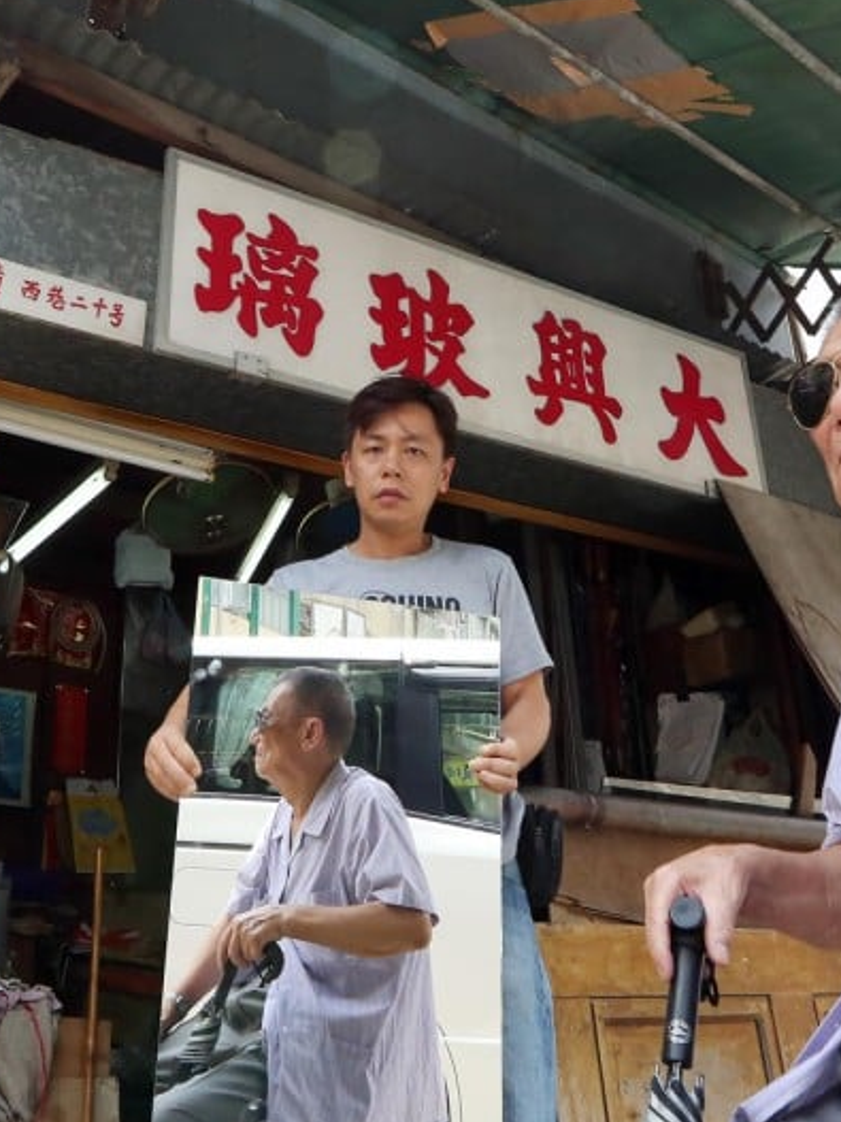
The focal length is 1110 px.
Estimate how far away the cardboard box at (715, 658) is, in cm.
539.6
